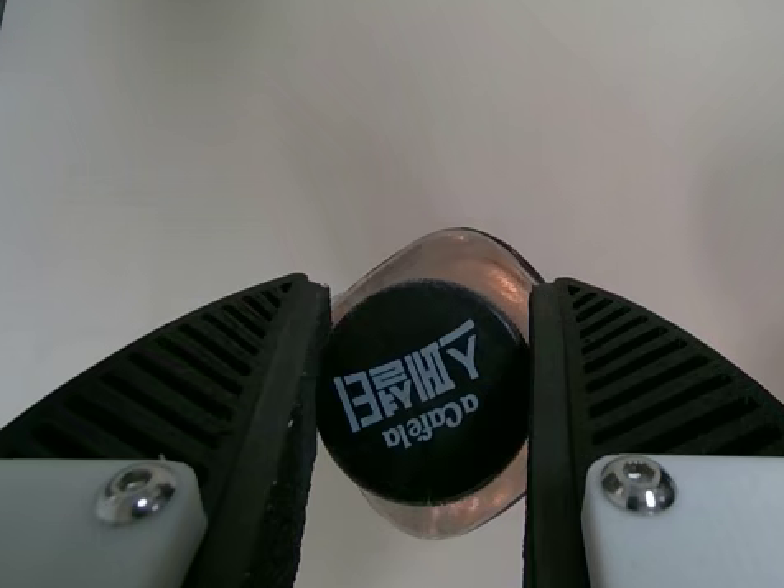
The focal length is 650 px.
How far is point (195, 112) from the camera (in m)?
0.315
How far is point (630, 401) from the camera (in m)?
0.091
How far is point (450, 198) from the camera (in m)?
0.291
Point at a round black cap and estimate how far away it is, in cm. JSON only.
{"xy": [425, 366], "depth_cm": 11.2}
